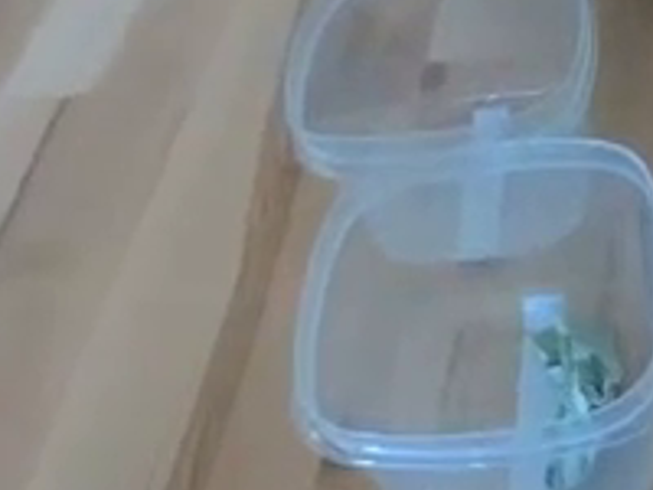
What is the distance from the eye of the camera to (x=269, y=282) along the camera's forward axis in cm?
33.4

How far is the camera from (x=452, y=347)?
288 mm

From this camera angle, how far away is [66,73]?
0.45 m

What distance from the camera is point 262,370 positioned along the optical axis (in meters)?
0.31

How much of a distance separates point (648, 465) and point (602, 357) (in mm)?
31

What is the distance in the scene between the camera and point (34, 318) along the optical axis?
358 millimetres

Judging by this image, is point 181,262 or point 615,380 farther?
point 181,262

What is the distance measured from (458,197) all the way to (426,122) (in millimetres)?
83

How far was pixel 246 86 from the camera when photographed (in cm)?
40.2

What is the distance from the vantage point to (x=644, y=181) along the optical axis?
23.7 centimetres

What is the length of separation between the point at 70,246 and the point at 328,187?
0.09 metres

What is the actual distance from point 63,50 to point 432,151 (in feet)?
0.78

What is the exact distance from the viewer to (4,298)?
36.9 cm

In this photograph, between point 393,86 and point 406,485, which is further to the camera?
point 393,86

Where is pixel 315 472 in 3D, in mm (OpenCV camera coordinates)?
(-2, 60, 282)

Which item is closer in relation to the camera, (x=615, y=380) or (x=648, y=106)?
(x=615, y=380)

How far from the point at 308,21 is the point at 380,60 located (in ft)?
0.14

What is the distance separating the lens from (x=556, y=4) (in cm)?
37.7

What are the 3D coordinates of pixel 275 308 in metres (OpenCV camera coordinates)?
(-0.014, 0.020, 0.326)

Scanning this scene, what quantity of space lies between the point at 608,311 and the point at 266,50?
18.9cm

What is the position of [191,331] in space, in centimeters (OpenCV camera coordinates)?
(-3.9, 2.7, 33.2)
